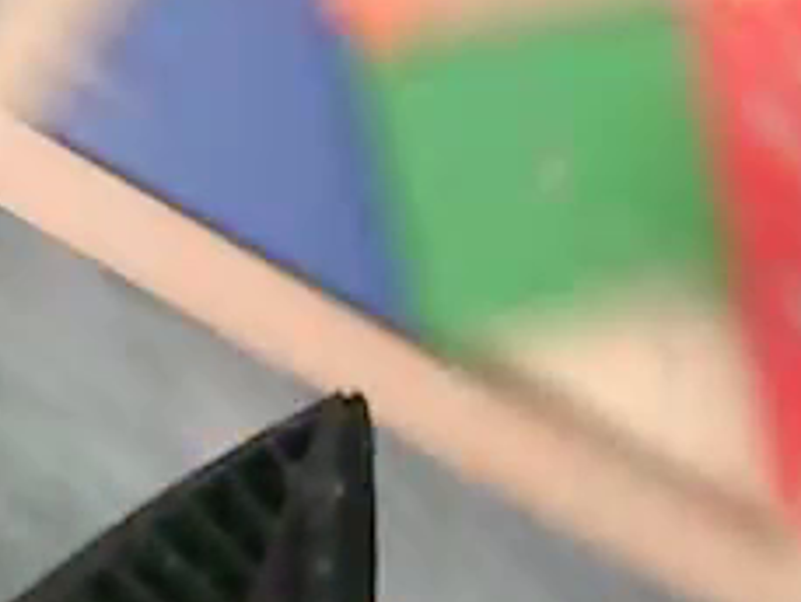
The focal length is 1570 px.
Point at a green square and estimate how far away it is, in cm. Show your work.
Position in the image: (543, 148)
Opposite edges: (385, 202), (701, 144)
Size in pixels = √((701 − 385)² + (202 − 144)²) = 321 px
Physical size ≈ 3.5 cm
Depth = focal length × physical size / size in pixels = 1570 × 3.5 / 321 = 17.1 cm
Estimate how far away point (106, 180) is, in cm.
17.5
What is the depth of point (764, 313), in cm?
17.6
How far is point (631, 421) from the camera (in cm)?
18.6
